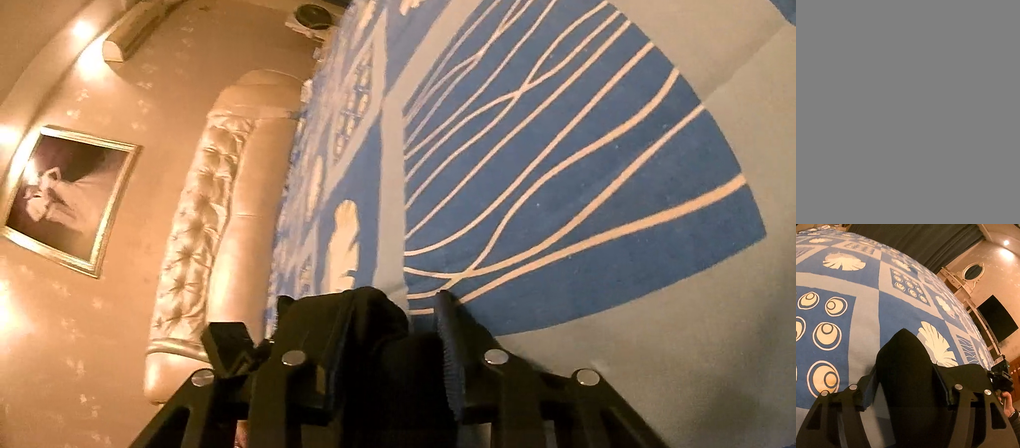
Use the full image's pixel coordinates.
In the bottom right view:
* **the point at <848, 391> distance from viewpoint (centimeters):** 6.0
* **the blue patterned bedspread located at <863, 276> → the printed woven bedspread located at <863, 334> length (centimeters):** 16.3
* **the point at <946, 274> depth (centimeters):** 244.8
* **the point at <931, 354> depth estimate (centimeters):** 18.0
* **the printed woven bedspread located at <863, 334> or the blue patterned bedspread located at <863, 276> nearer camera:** printed woven bedspread
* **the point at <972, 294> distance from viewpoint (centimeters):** 213.6
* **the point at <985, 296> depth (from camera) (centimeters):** 181.8
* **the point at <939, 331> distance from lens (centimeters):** 25.4
